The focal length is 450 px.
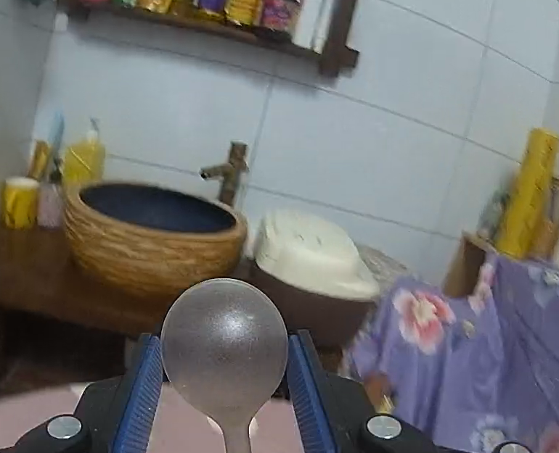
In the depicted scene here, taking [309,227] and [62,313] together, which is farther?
[309,227]

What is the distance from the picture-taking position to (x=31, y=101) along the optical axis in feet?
3.142

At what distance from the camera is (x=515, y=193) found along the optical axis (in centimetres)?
110.2

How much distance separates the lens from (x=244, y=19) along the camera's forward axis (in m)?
0.960

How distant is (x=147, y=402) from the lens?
91 millimetres

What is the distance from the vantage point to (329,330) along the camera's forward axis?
767 millimetres

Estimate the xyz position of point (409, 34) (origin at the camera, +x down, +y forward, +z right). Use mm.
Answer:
(-523, 1110, 369)

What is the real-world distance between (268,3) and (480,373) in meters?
0.950

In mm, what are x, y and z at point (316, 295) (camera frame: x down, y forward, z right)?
(112, 723, 61)

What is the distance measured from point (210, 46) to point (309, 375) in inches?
42.35

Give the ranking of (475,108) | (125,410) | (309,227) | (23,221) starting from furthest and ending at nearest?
(475,108), (23,221), (309,227), (125,410)

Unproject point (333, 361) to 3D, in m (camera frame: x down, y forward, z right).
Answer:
(0.249, 0.800, 0.104)

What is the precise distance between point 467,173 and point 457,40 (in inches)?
15.44

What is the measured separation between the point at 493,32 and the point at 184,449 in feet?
4.328

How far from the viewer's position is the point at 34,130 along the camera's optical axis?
1.012 meters

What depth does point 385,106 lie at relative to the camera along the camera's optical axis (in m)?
1.160

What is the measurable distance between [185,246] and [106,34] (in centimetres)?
63.5

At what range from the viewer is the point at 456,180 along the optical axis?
125.5 cm

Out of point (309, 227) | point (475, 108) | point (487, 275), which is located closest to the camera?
point (309, 227)

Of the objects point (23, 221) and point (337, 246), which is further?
point (23, 221)

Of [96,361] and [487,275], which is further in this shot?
[487,275]

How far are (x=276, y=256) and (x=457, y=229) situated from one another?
0.793 m

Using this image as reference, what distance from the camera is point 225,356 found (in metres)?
0.114
